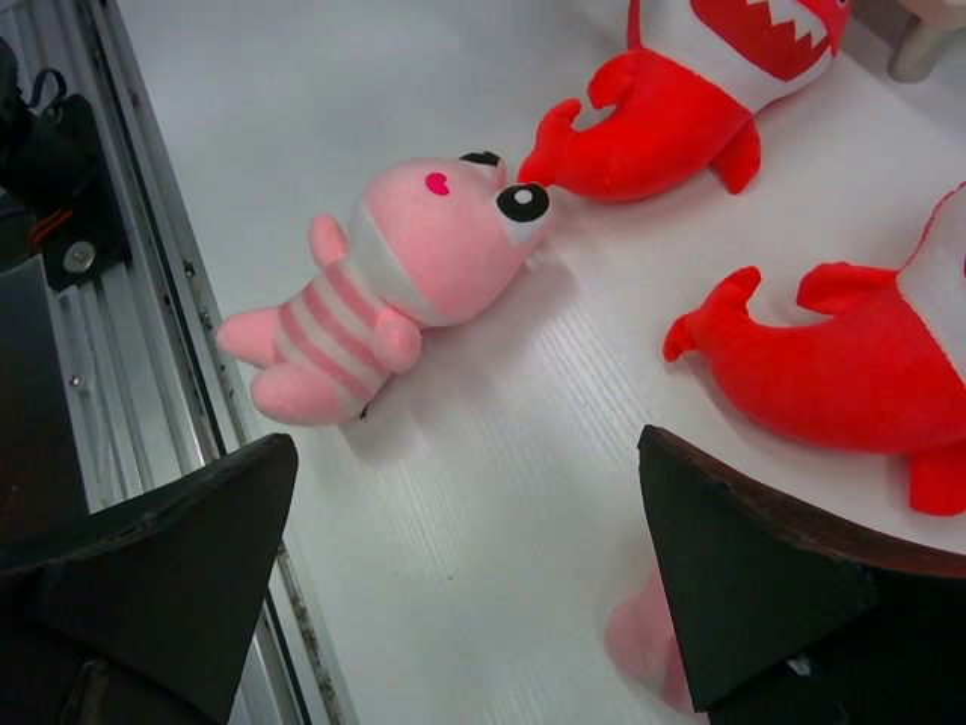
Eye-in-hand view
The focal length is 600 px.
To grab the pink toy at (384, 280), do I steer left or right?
The pink toy at (384, 280)? left.
